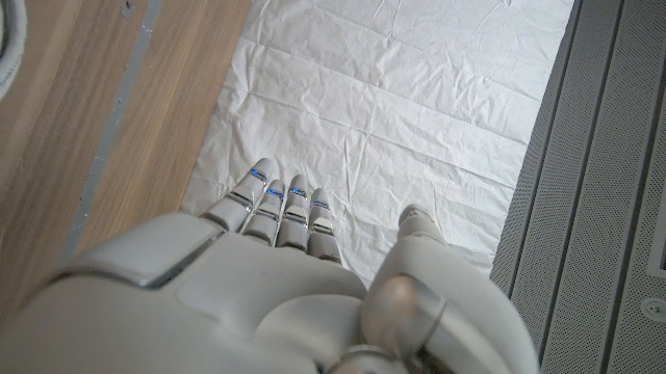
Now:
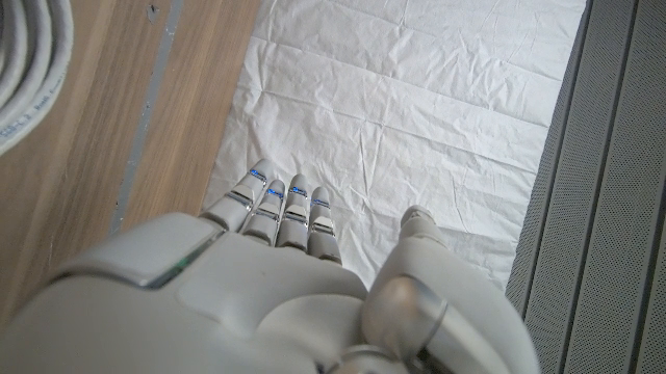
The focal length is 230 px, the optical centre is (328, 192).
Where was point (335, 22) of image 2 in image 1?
[325, 29]
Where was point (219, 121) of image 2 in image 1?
[201, 119]
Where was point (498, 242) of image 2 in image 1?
[476, 254]
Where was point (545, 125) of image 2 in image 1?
[524, 142]
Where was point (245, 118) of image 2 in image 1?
[229, 119]
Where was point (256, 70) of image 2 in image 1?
[243, 71]
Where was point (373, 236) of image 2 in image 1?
[353, 242]
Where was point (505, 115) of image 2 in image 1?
[486, 131]
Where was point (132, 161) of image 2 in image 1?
[100, 156]
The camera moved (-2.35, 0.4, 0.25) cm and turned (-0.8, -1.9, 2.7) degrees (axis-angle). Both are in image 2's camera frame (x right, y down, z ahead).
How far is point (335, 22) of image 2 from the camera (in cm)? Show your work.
In image 1: (325, 29)
Lens distortion: small, but non-square pixels can throw off triangulation
Estimated depth ≈ 54.8 cm
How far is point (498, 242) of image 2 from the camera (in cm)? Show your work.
In image 1: (476, 254)
Lens distortion: small
Corrected for the turn = (476, 254) rotated by (0.8, 1.9, -2.7) degrees = (489, 245)
Shift in x = 489 - 498 = -9 px, too small to triangulate
Estimated depth ≈ 64.3 cm
